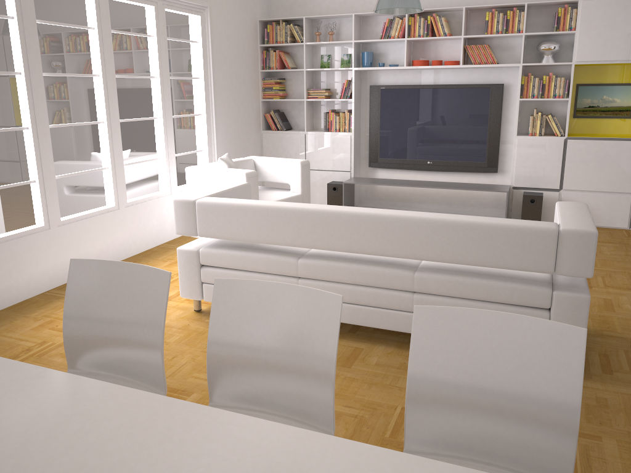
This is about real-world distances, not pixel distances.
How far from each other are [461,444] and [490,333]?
0.35 meters

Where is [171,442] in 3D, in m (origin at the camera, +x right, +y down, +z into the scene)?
(-0.35, 0.54, 1.35)

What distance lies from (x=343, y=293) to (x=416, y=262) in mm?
493

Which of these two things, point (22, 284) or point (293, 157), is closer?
point (22, 284)

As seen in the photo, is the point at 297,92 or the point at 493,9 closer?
the point at 493,9

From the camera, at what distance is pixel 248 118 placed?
7240 mm

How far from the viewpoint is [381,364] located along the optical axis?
10.5 ft

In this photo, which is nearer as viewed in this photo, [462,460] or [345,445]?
[345,445]

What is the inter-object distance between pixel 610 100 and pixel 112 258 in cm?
562

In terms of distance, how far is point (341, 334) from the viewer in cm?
360

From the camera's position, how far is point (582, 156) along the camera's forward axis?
6168 millimetres

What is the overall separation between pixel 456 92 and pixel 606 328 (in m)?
3.87

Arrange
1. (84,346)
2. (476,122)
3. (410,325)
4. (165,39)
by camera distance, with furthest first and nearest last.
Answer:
(476,122), (165,39), (410,325), (84,346)

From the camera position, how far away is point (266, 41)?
7324 millimetres

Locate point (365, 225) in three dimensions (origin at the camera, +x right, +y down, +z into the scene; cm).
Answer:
(30, 0, 325)

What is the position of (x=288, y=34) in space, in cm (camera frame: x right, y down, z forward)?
(-35, -252, 722)

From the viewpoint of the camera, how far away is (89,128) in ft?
15.6

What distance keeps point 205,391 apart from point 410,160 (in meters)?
4.90

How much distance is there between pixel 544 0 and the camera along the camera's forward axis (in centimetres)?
630

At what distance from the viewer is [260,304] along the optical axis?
1867 mm

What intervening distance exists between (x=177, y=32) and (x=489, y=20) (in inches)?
138

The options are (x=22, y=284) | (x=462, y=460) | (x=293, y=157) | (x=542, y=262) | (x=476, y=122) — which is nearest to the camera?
(x=462, y=460)

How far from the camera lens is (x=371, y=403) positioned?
2.80m
